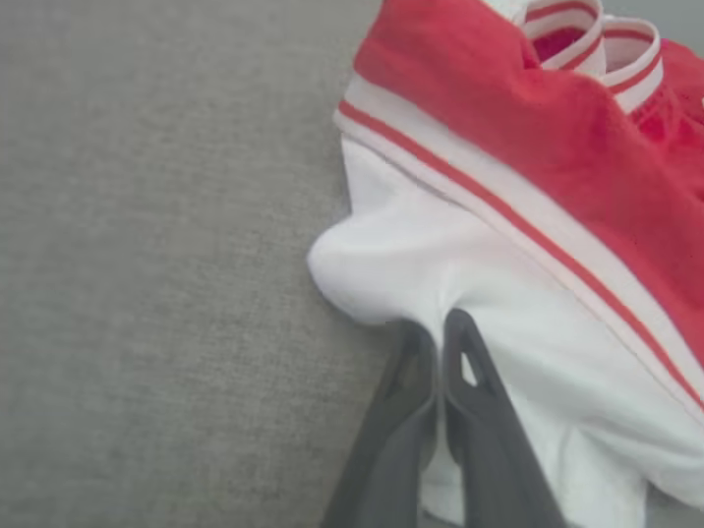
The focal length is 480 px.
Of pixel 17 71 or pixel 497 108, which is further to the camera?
pixel 17 71

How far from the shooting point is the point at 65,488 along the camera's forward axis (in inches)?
4.08

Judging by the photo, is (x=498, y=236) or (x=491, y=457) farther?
(x=498, y=236)

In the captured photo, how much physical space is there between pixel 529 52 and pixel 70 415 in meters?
0.139

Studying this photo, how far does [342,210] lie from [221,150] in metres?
0.040

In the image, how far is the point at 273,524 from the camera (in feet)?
0.340

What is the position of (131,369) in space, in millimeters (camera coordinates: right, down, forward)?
(-48, 24, 117)

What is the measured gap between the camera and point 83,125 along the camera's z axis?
153 millimetres

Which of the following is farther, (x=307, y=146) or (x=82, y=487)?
(x=307, y=146)

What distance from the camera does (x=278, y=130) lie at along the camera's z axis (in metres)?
0.164

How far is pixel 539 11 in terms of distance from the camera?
15.8 centimetres

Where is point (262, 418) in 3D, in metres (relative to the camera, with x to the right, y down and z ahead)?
(-0.020, 0.035, 0.114)

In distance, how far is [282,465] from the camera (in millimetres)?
109

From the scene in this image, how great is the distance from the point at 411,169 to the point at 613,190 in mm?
57

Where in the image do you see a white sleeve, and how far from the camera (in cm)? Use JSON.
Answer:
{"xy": [429, 236], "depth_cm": 12.7}

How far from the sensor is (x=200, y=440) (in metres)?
0.111

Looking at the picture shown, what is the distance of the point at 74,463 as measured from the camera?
0.106 metres

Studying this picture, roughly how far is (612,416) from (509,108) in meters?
0.083
